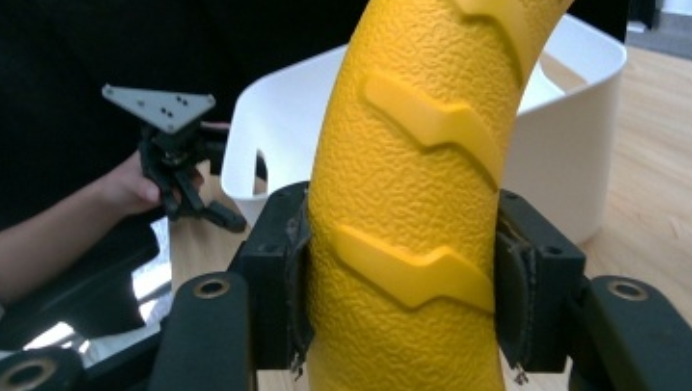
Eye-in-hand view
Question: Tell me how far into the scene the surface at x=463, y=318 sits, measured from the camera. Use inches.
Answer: 3.0 inches.

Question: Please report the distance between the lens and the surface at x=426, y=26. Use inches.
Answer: 2.8 inches.

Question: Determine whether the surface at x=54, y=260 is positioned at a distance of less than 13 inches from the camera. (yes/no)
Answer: No.

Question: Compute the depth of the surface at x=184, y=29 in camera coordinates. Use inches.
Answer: 46.0 inches.

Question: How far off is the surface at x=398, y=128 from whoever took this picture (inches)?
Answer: 2.8 inches.

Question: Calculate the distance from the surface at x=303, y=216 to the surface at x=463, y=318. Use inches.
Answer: 1.4 inches.

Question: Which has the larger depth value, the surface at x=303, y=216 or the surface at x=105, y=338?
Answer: The surface at x=105, y=338.

